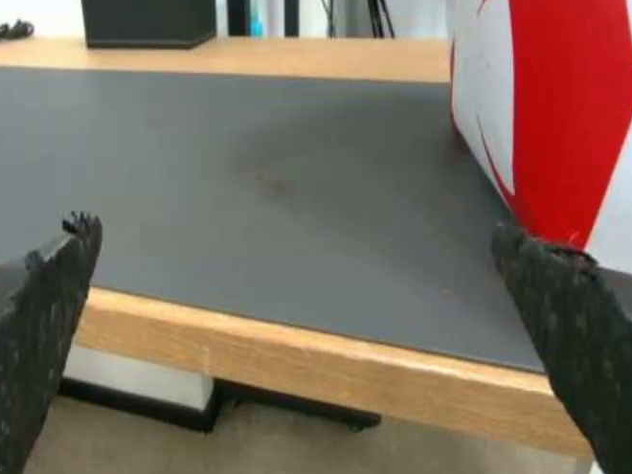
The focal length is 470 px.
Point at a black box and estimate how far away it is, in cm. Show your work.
Location: (160, 5)
Endpoints: (82, 11), (215, 5)
Span in the image = sqrt((215 - 82)^2 + (11 - 5)^2) = 133 px
Physical span: about 22.5 cm
Distance = focal length * physical span / span in the image = 470 * 22.5 / 133 = 79.5 cm
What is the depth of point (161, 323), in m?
0.243
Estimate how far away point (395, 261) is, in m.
0.266
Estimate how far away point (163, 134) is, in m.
0.442
